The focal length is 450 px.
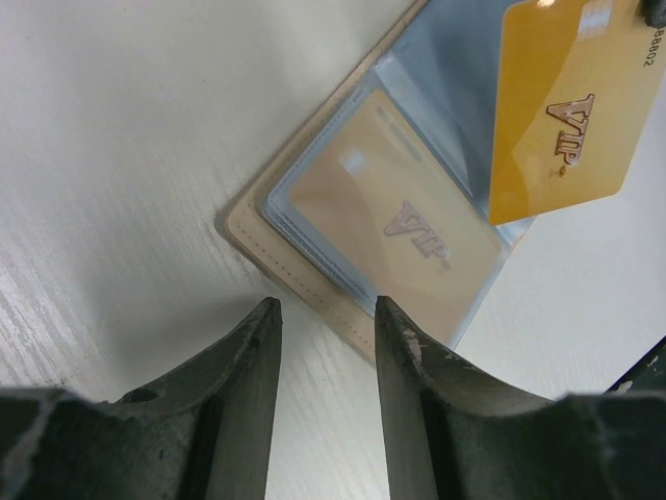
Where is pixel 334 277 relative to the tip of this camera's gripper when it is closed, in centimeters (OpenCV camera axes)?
(0.3, -1.0, 0.1)

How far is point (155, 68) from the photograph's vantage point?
131 mm

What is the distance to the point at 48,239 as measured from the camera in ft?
0.398

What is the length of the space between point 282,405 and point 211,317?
4.1cm

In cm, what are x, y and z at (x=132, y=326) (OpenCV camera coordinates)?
(-5.9, 2.3, 13.2)

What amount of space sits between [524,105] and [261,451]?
0.412 feet

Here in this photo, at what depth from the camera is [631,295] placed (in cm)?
24.3

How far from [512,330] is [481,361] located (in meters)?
0.022

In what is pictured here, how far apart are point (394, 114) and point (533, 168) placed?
0.052 m

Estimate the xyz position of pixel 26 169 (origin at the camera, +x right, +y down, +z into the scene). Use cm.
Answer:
(-8.1, -2.1, 11.8)

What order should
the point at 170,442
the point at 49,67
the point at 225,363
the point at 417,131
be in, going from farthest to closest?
the point at 417,131 > the point at 49,67 > the point at 225,363 > the point at 170,442

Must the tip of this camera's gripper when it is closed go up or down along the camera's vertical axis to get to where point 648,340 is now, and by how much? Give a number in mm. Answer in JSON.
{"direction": "down", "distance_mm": 32}

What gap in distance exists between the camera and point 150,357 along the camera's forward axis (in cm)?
13.5

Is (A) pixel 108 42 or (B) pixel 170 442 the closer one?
(B) pixel 170 442

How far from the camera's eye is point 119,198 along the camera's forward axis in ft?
0.422

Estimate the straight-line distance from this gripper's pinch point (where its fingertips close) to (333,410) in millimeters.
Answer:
43

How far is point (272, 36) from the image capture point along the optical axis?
0.477ft

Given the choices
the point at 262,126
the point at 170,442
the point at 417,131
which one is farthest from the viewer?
the point at 417,131

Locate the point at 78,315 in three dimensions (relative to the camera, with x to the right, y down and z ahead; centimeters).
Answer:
(-7.2, 1.8, 12.6)

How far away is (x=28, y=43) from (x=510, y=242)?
180 millimetres

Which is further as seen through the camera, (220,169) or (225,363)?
(220,169)

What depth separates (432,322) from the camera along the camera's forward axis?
16.9 centimetres

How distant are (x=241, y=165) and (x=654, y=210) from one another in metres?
0.231

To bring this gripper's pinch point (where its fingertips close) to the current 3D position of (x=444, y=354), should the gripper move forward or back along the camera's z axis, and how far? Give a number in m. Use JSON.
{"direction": "back", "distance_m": 0.054}

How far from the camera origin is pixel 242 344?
100mm

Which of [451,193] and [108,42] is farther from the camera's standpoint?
[451,193]

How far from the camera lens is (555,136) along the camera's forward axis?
0.490ft
